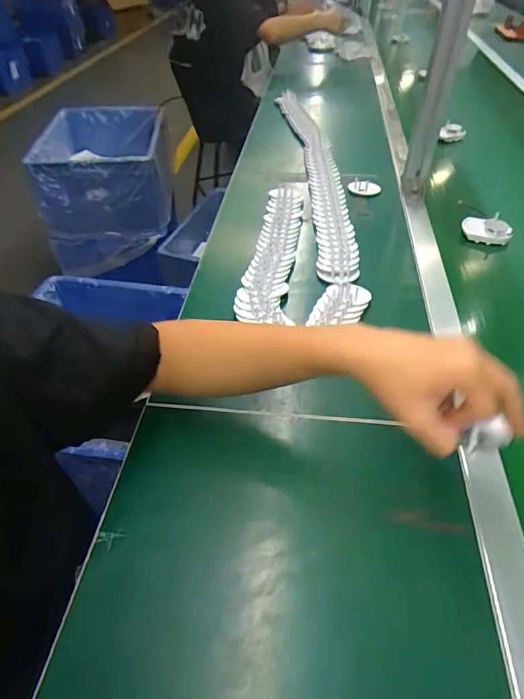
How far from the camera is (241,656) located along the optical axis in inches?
13.33

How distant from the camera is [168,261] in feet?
4.98

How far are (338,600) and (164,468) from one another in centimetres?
20.3

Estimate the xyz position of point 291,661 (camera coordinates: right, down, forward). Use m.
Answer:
(0.023, 0.244, 0.341)

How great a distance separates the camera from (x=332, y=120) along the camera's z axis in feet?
3.74

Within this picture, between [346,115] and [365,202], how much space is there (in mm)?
413

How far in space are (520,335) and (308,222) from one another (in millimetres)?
698

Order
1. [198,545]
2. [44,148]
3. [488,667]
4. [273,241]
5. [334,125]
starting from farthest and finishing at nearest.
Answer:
[44,148] > [334,125] > [273,241] > [198,545] > [488,667]

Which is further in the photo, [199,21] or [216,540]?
[199,21]

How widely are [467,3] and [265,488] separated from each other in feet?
2.51

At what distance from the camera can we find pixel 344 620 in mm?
365

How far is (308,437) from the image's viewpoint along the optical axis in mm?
481

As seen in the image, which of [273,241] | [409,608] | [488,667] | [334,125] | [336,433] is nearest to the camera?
[488,667]

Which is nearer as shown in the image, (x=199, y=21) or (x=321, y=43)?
(x=199, y=21)

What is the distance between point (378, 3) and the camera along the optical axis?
6.720ft

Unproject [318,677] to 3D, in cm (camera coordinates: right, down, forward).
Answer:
(4.3, 25.1, 33.4)

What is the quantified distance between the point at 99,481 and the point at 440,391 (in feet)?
1.79

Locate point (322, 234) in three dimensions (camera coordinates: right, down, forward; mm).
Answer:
(105, -201, 762)

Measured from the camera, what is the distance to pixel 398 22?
2.07 metres

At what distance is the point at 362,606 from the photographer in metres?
0.37

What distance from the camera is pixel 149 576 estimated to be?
385mm

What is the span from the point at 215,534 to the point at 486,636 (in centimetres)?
23.6

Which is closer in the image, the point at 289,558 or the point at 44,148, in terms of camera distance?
the point at 289,558
